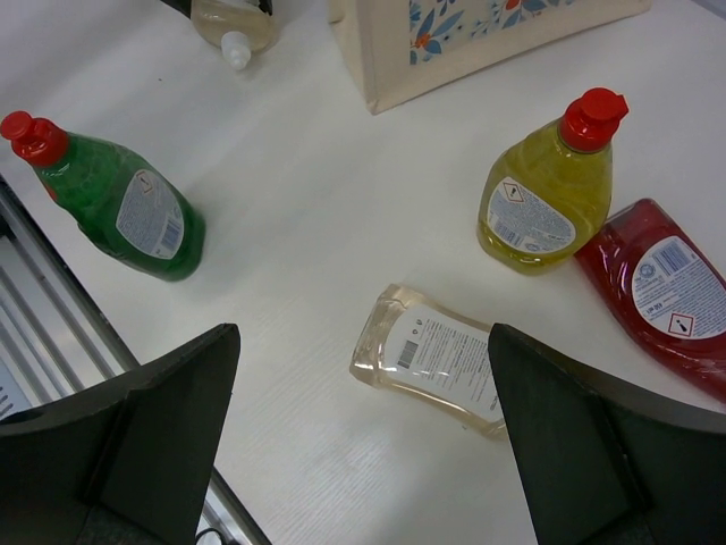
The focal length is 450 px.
How much does the wrist need to advance for the fingertips to be even with the red cap at [591, 119]? -> 13.7 centimetres
How much more forward travel do the fingers need to be level with the bottle at [127, 209]? -> 18.4 centimetres
Sideways adjustment for the bottle at [127, 209]? -> 18.6 centimetres left
Tell me if the red cap at [591, 119] is further right than the fingers. -> Yes
